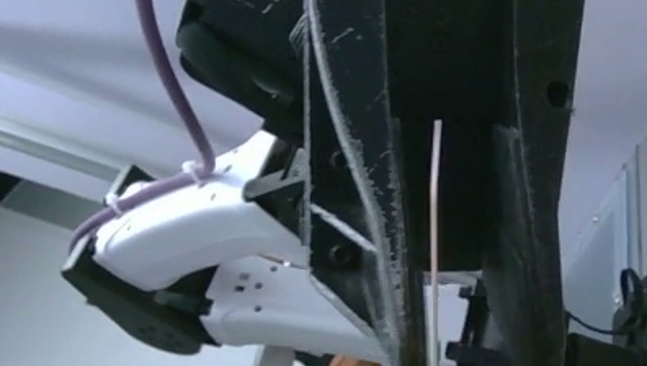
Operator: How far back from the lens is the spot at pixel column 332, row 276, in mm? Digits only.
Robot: 211
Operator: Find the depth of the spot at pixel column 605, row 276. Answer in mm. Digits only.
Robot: 677
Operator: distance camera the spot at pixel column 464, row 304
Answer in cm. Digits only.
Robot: 50.7
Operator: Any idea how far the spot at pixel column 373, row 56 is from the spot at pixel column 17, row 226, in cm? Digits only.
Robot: 258.5
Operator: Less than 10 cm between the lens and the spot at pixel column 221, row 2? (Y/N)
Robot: N
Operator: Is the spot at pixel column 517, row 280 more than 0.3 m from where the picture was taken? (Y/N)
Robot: N
